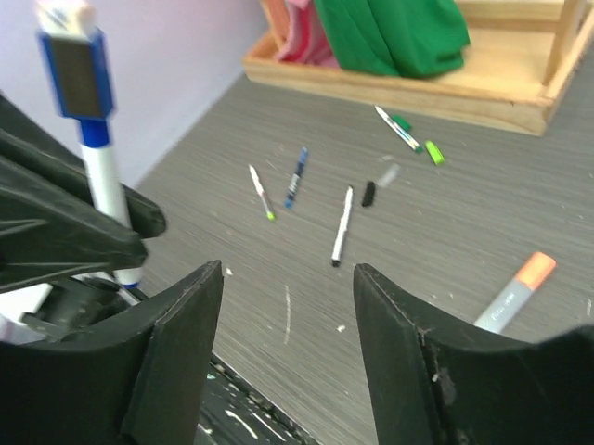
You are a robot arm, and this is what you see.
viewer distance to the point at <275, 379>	43.0 centimeters
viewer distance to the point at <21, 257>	14.7 centimeters
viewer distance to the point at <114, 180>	12.7 centimeters
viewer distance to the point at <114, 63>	66.1 centimeters
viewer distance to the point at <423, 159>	53.3 centimeters
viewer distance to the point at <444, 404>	6.3 centimeters
